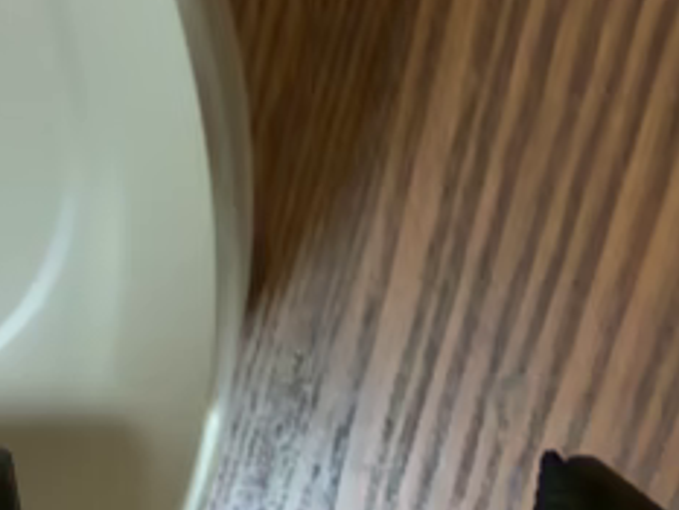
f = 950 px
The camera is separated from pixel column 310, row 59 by 5.2 inches.
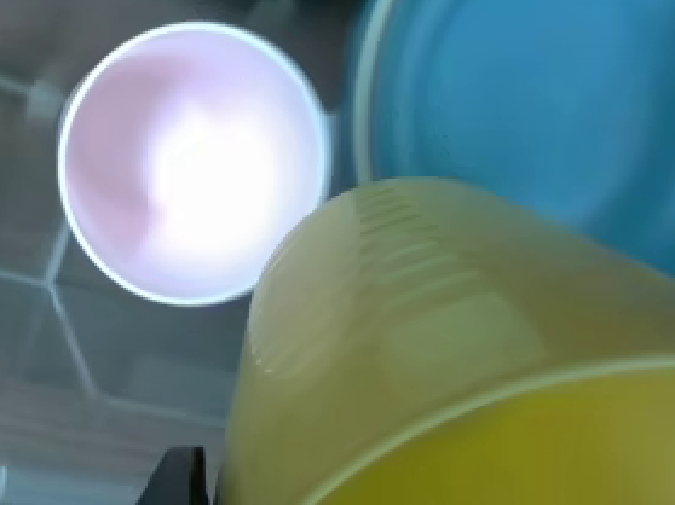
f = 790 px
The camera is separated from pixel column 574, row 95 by 13.3 inches.
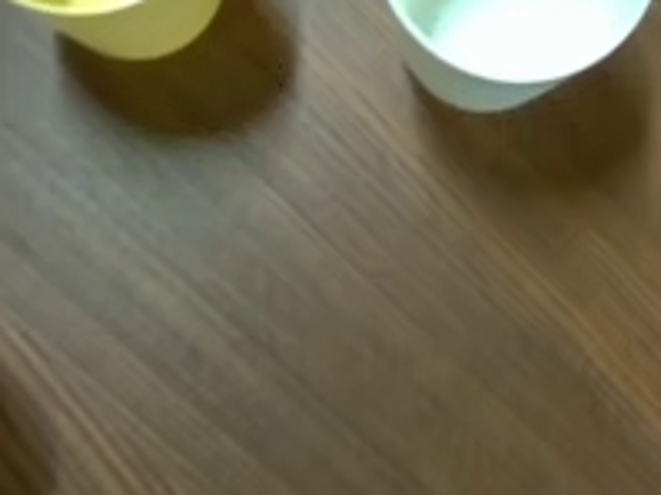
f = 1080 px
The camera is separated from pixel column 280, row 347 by 14.1 inches.
